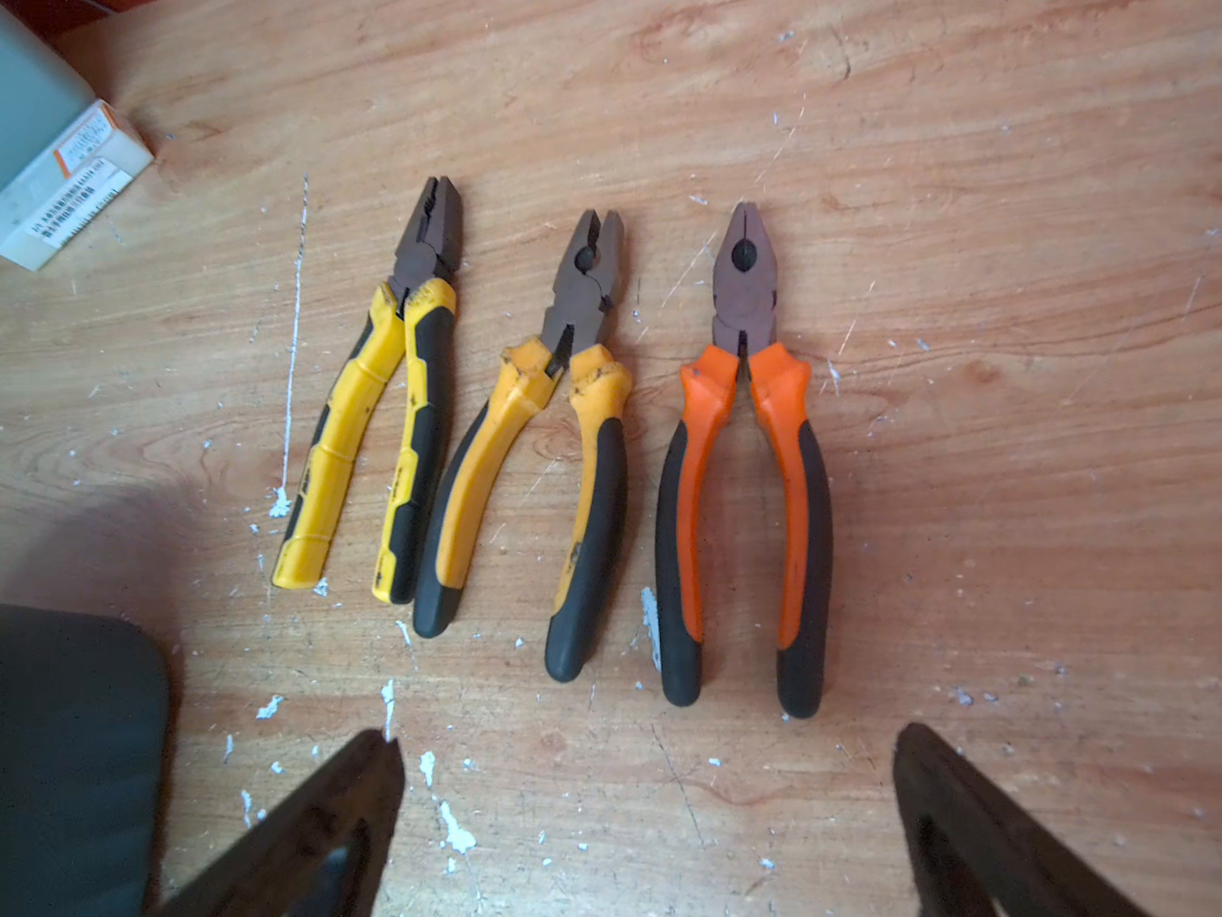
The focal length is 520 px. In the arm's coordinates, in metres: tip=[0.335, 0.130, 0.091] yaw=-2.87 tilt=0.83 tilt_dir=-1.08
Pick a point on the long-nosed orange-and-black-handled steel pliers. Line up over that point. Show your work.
Long-nosed orange-and-black-handled steel pliers: pixel (743, 345)
Where the gripper would land: (699, 715)
Offset right in the picture ≈ 0.021 m
Offset up in the picture ≈ 0.117 m
Picture right, in the arm's axes = (cos(yaw), sin(yaw)) = (cos(-2.87), sin(-2.87)) = (-0.963, -0.268)
Picture up, in the arm's axes = (-sin(yaw), cos(yaw)) = (0.268, -0.963)
Move = offset right × picture right + offset up × picture up = 0.021 × (-0.963, -0.268) + 0.117 × (0.268, -0.963) = (0.011, -0.118) m
Target = tip + move = (0.335, 0.130) + (0.011, -0.118) = (0.346, 0.012) m
Distance to move = √(0.011² + (-0.118)²) = 0.119 m
Lined up to begin with (within 0.02 m)? 0.119 ≥ 0.02, so no
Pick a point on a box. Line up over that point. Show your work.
Box: pixel (98, 154)
Where the gripper would land: (699, 715)
Offset right in the picture ≈ -0.346 m
Offset up in the picture ≈ 0.273 m
Picture right, in the arm's axes = (cos(yaw), sin(yaw)) = (cos(-2.87), sin(-2.87)) = (-0.963, -0.268)
Picture up, in the arm's axes = (-sin(yaw), cos(yaw)) = (0.268, -0.963)
Move = offset right × picture right + offset up × picture up = -0.346 × (-0.963, -0.268) + 0.273 × (0.268, -0.963) = (0.406, -0.170) m
Target = tip + move = (0.335, 0.130) + (0.406, -0.170) = (0.741, -0.040) m
Distance to move = √(0.406² + (-0.170)²) = 0.440 m
Lined up to begin with (within 0.02 m)? 0.440 ≥ 0.02, so no
